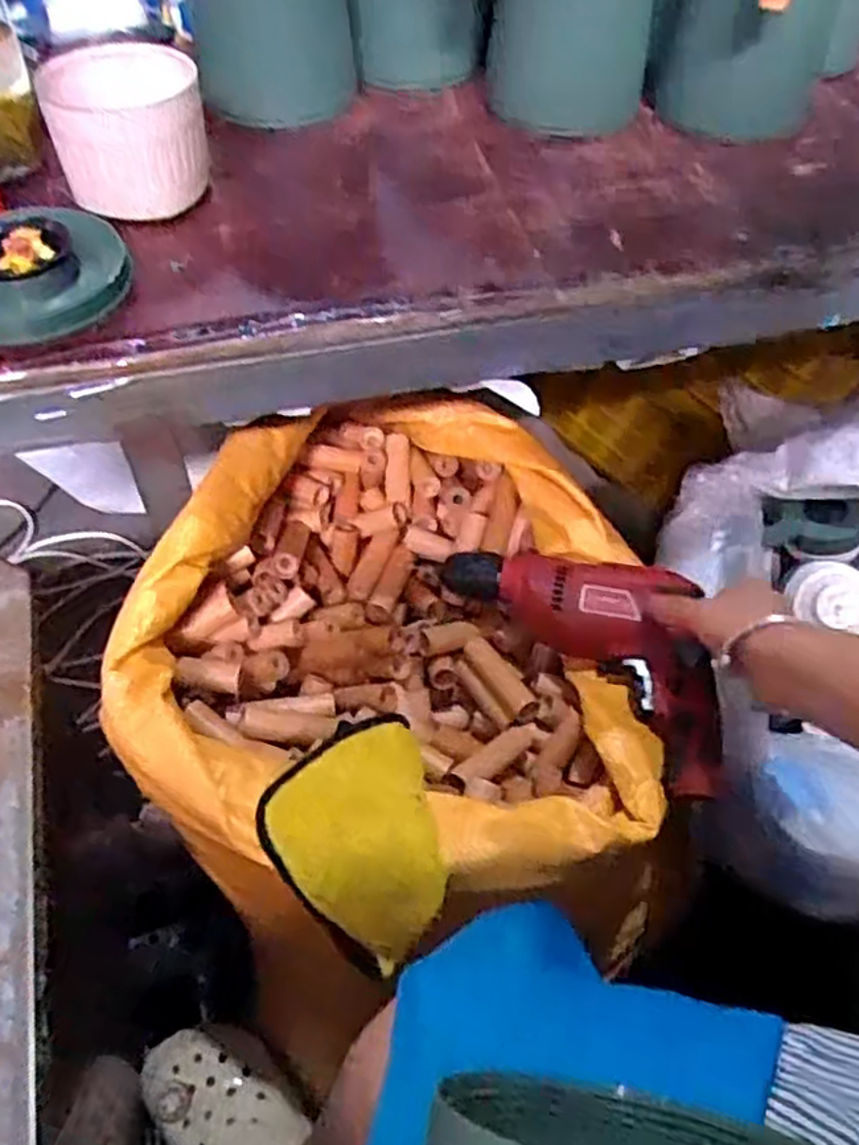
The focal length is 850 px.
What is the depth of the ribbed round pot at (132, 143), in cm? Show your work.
Endpoints: (126, 42), (126, 222)
True size ~ 13.0 cm
Size in the image = 222 - 42 = 180 px
Depth = focal length * true size / size in the image = 850 * 13.0 / 180 = 61.4 cm
